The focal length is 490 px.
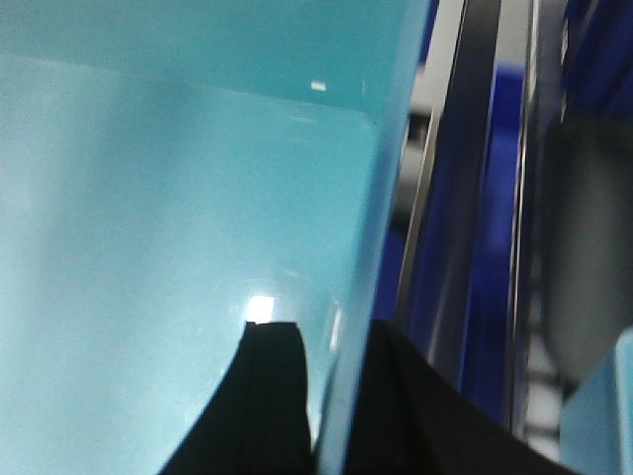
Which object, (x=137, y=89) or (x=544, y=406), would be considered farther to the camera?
(x=544, y=406)

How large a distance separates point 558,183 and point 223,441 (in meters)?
0.416

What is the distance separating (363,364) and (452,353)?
9.83 inches

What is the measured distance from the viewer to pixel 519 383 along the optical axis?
34.3cm

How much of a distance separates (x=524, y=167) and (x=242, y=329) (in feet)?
1.011

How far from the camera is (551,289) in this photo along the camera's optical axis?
37.3 centimetres

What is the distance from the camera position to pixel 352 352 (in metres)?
0.089

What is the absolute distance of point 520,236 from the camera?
1.271 feet

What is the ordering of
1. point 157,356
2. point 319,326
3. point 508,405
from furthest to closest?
point 508,405 → point 319,326 → point 157,356

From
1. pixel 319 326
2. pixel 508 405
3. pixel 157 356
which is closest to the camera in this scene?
pixel 157 356

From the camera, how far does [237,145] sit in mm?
212

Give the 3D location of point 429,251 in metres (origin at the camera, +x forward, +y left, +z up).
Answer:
(0.356, -0.083, -0.022)

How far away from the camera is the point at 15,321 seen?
0.195 meters

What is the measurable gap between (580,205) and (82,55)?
1.290 ft

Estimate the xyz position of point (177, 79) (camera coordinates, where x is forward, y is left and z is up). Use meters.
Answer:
(0.226, 0.063, 0.065)

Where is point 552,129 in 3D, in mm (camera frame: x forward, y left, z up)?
(437, -210, 82)

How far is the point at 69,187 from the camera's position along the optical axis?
0.666 feet

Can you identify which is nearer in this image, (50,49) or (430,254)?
(50,49)

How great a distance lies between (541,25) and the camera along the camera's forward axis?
514 mm

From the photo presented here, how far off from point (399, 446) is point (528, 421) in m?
0.311

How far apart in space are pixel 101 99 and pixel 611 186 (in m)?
0.409

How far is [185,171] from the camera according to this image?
8.05 inches
